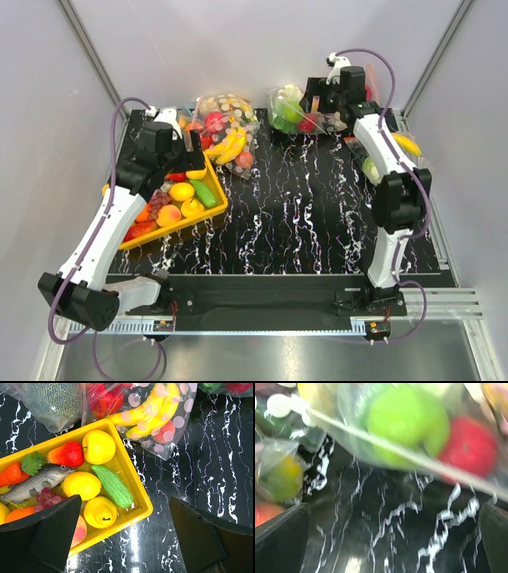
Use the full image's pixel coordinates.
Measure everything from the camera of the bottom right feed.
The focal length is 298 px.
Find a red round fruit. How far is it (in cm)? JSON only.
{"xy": [470, 446], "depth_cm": 30.0}
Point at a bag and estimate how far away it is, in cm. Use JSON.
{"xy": [380, 400], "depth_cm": 28.0}
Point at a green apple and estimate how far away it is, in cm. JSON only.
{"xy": [406, 419], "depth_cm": 26.5}
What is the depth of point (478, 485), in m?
0.32
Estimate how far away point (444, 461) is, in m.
0.29
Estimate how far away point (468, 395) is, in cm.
29.7
